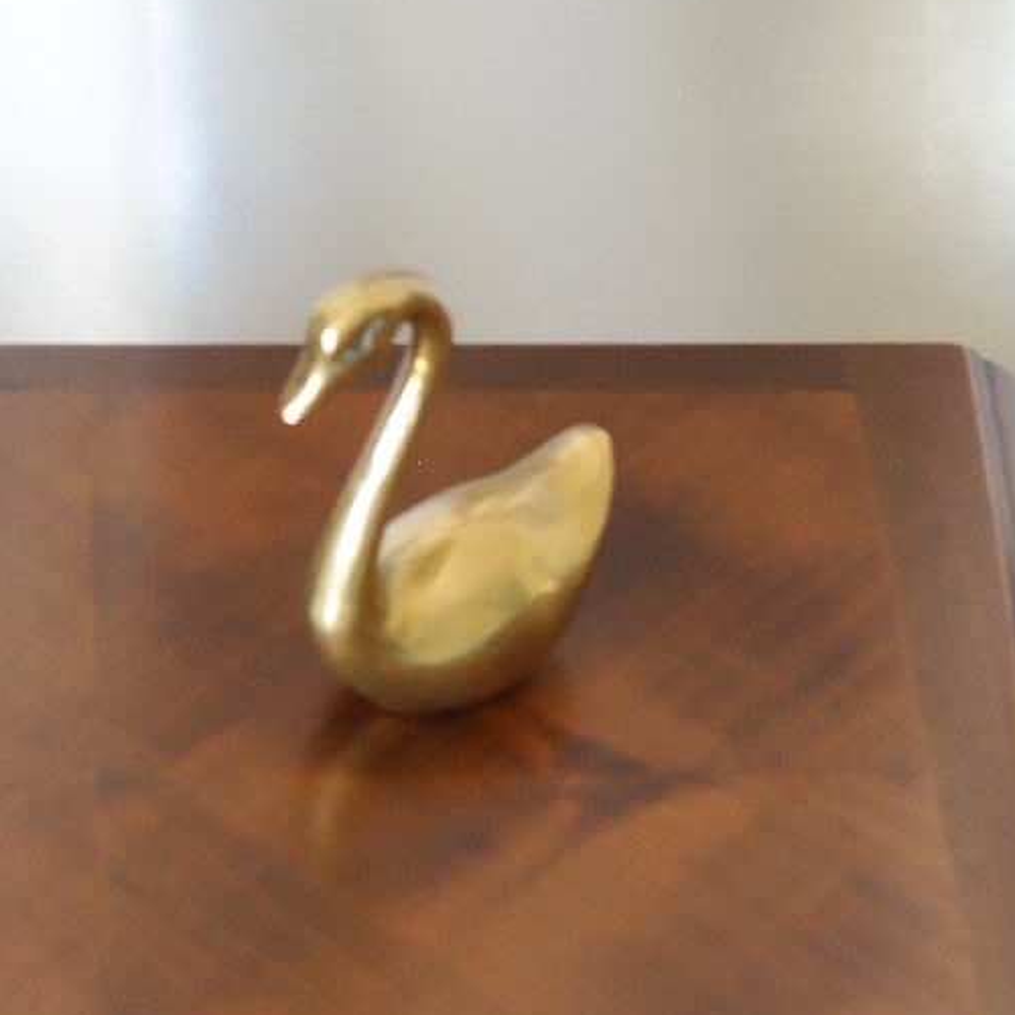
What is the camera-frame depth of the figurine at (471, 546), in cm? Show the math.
Edge pixels: (418, 279), (418, 715)
Real size parallel to the image plane ≈ 9.2 cm
Size in the image = 715 - 279 = 436 px
Focal length ≈ 4770 px
Depth = focal length * real size / size in the image = 4770 * 9.2 / 436 = 100.7 cm
